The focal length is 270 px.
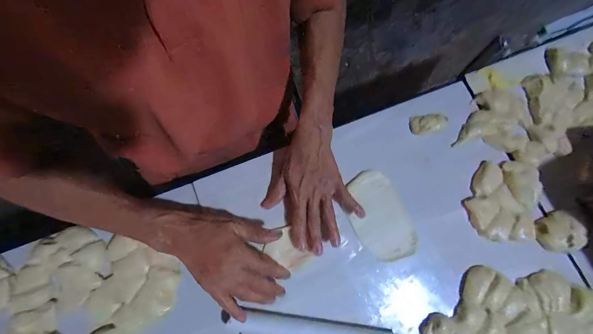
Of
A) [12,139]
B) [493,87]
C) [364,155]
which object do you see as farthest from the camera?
[364,155]

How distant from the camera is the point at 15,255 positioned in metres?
0.390

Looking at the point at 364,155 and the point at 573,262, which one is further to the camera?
the point at 364,155

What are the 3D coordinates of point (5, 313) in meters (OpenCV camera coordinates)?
(-0.392, 0.198, 0.367)

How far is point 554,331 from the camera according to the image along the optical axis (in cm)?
36.9

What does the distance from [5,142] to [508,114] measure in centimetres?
67.0

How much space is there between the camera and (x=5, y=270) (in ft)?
1.259

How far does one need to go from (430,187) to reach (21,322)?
66.6cm

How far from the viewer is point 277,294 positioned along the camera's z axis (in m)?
0.358

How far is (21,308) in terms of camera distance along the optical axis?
368mm

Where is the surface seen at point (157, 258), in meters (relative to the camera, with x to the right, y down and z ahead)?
(-0.200, 0.131, 0.390)

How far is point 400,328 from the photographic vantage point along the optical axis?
0.381 metres

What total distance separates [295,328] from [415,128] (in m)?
0.360

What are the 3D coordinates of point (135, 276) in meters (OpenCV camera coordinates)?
(-0.227, 0.154, 0.384)

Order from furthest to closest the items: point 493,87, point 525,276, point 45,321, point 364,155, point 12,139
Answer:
point 364,155 → point 493,87 → point 525,276 → point 45,321 → point 12,139

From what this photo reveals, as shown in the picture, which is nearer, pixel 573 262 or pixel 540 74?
pixel 573 262

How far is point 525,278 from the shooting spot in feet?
1.321

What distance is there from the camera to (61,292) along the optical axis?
37.5cm

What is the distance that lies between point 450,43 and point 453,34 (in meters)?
0.016

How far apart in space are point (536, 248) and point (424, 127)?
0.820 ft

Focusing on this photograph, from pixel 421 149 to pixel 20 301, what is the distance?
674mm

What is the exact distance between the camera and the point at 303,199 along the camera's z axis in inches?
15.31
